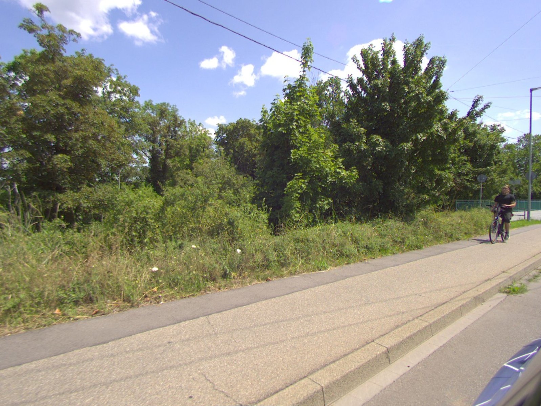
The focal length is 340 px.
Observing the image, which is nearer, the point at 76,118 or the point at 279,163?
the point at 279,163

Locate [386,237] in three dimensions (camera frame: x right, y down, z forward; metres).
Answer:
(2.85, 0.83, 8.57)

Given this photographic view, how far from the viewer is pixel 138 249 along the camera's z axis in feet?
17.8

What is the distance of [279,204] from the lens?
8249 millimetres

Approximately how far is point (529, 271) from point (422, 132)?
580 cm

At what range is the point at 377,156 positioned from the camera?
35.5ft

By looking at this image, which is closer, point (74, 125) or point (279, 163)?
point (279, 163)

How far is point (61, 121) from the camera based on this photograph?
1275 centimetres

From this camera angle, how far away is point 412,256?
787cm

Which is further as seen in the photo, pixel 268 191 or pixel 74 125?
pixel 74 125

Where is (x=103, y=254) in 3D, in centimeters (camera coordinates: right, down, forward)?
(-305, 91, 593)

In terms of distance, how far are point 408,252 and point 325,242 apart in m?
2.55

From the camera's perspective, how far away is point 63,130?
13.1 metres

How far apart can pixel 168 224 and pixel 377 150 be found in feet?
20.2

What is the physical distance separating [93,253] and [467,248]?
922 centimetres

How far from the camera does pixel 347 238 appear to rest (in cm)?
723

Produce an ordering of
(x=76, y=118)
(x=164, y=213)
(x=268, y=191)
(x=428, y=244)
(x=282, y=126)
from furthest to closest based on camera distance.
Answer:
(x=76, y=118)
(x=428, y=244)
(x=268, y=191)
(x=282, y=126)
(x=164, y=213)

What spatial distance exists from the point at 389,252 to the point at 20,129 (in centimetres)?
1391

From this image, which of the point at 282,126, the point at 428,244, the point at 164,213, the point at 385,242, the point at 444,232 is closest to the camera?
the point at 164,213

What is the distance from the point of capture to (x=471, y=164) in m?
28.4

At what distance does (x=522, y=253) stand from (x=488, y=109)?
3.93 meters

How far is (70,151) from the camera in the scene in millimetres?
13333

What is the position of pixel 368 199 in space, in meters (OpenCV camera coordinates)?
(3.30, -0.11, 11.68)
